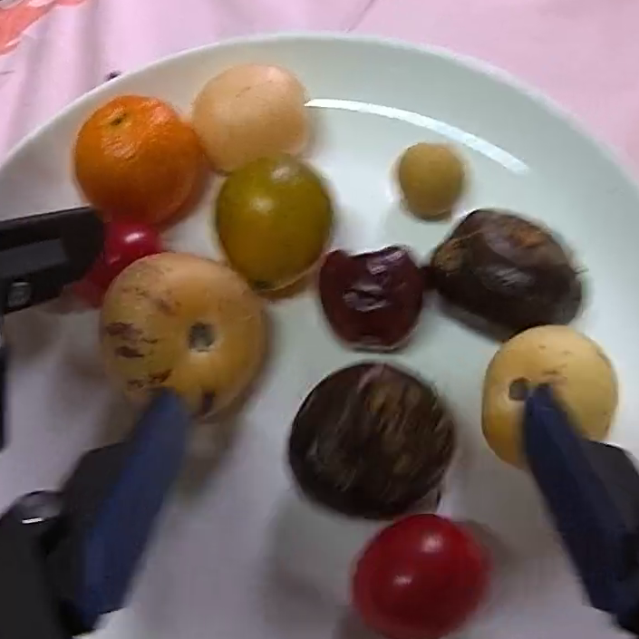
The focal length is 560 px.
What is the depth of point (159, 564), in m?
0.13
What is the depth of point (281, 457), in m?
0.15
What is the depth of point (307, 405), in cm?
13.9
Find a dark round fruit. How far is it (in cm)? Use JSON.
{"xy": [372, 436], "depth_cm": 13.2}
